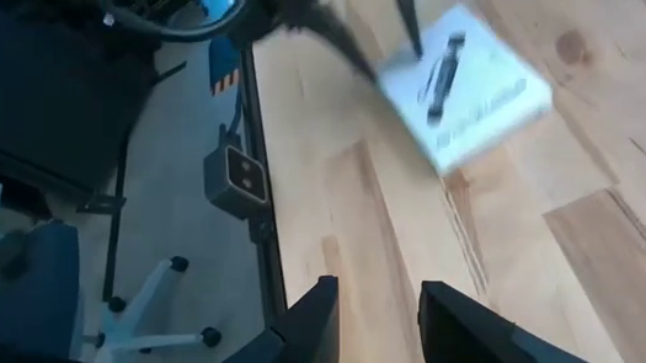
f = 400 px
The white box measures 9 centimeters across.
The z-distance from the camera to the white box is 26 centimeters.
